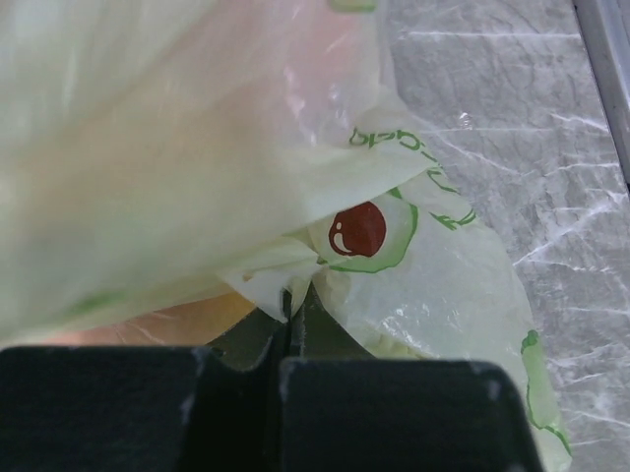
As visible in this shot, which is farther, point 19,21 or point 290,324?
point 19,21

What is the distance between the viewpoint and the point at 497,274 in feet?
0.450

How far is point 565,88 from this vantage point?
8.37 inches

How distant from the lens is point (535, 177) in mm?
219

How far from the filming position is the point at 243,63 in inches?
7.93

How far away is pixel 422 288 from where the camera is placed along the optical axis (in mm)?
126

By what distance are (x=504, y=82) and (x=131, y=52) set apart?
20.7 centimetres

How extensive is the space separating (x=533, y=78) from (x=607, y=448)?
22.9cm

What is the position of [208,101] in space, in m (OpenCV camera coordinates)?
(-0.056, -0.072, 0.203)

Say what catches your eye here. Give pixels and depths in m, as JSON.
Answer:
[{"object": "bag", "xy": [285, 270], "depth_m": 0.130}]

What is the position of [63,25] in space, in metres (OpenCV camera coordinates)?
(-0.140, -0.120, 0.213)

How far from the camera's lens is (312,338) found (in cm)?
8.6

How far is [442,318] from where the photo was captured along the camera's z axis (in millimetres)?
125

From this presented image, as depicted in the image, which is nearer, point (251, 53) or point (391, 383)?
point (391, 383)

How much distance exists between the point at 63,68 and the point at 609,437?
391 millimetres

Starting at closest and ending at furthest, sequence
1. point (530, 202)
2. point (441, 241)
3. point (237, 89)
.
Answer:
point (441, 241) → point (237, 89) → point (530, 202)

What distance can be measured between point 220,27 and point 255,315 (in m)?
0.171

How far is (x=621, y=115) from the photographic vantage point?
0.700 ft
